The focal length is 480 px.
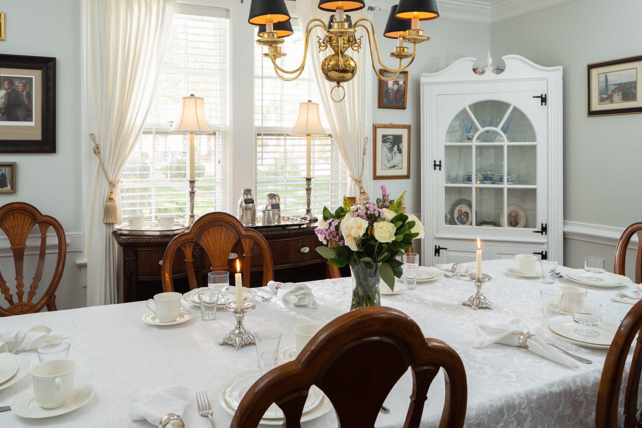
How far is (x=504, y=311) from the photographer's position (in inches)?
70.5

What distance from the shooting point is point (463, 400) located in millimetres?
855

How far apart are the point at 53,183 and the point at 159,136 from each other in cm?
75

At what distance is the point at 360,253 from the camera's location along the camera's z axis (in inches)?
57.3

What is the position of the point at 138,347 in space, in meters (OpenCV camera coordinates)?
(-0.54, 0.39, 1.40)

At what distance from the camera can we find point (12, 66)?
9.30 feet

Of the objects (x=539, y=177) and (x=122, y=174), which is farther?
(x=539, y=177)

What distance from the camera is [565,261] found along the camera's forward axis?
3855mm

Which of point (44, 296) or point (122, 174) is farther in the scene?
point (122, 174)

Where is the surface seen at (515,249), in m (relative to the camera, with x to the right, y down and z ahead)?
(1.55, 0.28, 3.90)

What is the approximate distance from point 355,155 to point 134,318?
2.52 m

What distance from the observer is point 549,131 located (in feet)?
12.3

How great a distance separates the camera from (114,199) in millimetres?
3076

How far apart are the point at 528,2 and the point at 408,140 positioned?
147cm

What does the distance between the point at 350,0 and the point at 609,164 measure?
2.79m

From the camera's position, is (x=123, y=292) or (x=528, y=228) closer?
(x=123, y=292)

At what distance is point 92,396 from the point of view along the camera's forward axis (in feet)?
3.55

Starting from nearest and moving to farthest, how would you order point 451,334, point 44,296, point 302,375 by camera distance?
point 302,375 → point 451,334 → point 44,296

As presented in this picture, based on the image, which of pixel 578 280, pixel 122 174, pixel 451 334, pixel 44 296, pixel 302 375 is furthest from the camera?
pixel 122 174

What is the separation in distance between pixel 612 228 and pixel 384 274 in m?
2.82

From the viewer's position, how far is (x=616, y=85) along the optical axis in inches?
136

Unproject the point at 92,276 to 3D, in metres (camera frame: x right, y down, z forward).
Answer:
(-1.45, 0.40, 3.01)

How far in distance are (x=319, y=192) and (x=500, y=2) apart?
2324 millimetres
